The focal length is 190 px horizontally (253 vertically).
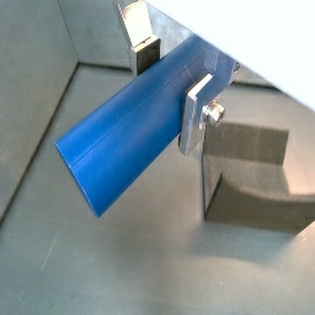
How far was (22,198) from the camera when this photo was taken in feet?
0.831

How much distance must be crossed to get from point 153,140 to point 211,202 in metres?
0.133

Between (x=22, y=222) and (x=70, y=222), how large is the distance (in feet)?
0.196

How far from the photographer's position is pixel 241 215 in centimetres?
23.1

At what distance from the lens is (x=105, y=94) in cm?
35.8

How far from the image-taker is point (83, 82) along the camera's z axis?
37.3 cm

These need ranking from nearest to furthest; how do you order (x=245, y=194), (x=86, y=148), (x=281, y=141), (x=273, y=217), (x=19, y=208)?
1. (x=86, y=148)
2. (x=245, y=194)
3. (x=273, y=217)
4. (x=19, y=208)
5. (x=281, y=141)

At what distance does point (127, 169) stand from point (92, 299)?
14.8 centimetres

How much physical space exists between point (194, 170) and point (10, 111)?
0.882 ft

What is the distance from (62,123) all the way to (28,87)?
61 millimetres

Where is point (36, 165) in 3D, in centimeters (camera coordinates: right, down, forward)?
(-17.1, 0.7, 27.9)

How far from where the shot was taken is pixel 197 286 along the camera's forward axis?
0.211 meters

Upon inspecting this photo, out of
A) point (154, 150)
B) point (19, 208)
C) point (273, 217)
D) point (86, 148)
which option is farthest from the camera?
point (19, 208)

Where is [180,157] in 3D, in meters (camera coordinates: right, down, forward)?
(0.040, -0.001, 0.293)

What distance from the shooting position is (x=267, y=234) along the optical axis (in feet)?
0.792

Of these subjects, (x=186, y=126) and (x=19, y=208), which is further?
(x=19, y=208)

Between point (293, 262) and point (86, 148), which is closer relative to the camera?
point (86, 148)

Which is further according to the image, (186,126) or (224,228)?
(224,228)

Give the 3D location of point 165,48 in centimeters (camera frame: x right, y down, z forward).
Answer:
(2.3, -16.2, 37.5)

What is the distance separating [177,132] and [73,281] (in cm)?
17.2

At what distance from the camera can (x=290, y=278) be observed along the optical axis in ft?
0.715

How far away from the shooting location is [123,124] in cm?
11.1

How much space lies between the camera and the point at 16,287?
20.5cm
